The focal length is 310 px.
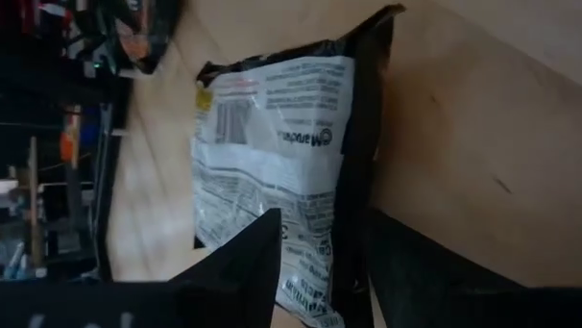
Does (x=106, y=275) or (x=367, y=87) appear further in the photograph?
(x=106, y=275)

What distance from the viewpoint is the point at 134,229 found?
18.15 inches

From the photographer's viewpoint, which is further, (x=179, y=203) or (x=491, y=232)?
(x=179, y=203)

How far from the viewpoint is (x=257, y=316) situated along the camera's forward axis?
0.065 m

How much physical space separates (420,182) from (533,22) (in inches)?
2.50

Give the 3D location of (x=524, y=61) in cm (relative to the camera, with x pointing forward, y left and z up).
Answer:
(9.7, -7.5, 3.3)

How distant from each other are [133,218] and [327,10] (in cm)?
42.1

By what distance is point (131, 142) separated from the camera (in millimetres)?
481

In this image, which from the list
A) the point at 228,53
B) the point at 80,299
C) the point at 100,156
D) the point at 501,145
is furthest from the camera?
the point at 100,156

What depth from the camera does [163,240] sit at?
0.356 metres

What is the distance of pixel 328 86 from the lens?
10.3cm

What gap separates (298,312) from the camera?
0.117 meters

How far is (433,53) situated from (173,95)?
28.5cm

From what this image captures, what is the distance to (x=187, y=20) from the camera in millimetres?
310

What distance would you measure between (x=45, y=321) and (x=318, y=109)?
0.087 metres

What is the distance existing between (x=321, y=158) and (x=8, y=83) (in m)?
0.479

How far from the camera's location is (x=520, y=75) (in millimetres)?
98

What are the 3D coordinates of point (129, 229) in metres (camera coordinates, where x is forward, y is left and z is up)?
(0.489, 0.253, -0.102)

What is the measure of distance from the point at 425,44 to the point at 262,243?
0.333 feet

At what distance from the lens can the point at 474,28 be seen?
109mm

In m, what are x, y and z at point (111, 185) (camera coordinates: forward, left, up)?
(0.608, 0.347, -0.041)

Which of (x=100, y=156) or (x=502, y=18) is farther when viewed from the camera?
(x=100, y=156)

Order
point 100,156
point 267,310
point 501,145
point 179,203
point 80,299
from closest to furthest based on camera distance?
point 80,299 → point 267,310 → point 501,145 → point 179,203 → point 100,156
